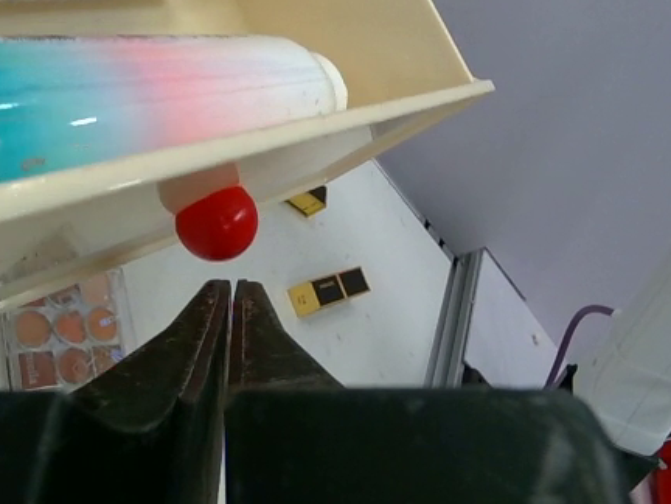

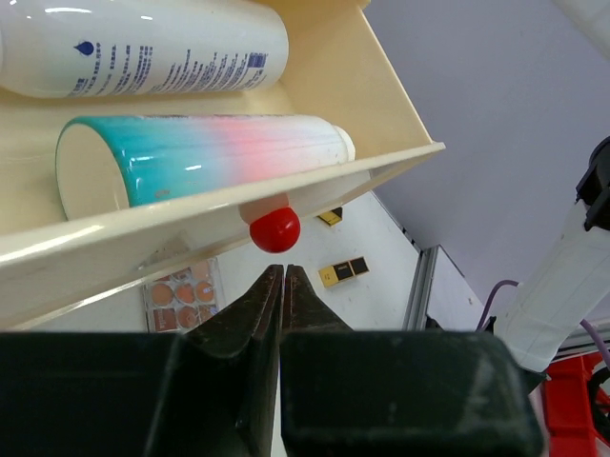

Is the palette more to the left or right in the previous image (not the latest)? Left
